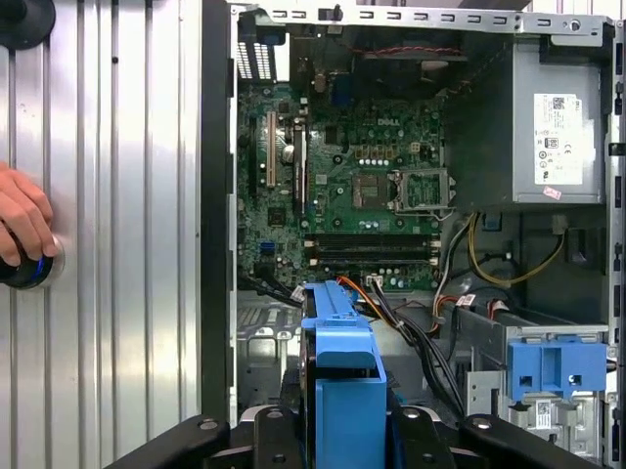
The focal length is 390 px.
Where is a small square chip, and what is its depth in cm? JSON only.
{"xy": [277, 214], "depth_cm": 45.5}
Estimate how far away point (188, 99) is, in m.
0.471
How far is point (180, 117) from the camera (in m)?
0.470
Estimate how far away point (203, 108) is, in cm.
29.7
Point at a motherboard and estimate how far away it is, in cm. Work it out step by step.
Position in the image: (344, 181)
Opposite edges: (342, 274), (345, 102)
Size in pixels = sqrt((345 - 342)^2 + (274 - 102)^2) = 172 px
Real size ≈ 20.4 cm
Depth = focal length * real size / size in pixels = 390 * 20.4 / 172 = 46.3 cm
